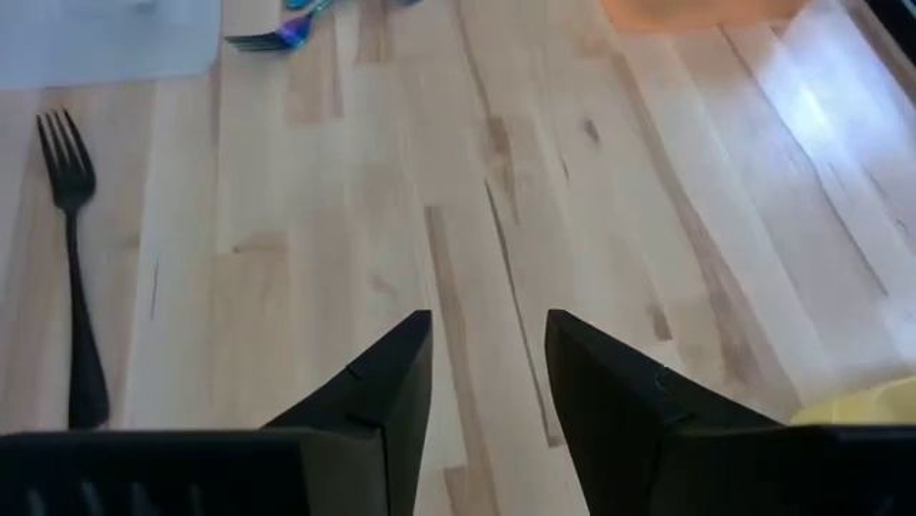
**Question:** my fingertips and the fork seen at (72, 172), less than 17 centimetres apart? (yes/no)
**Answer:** no

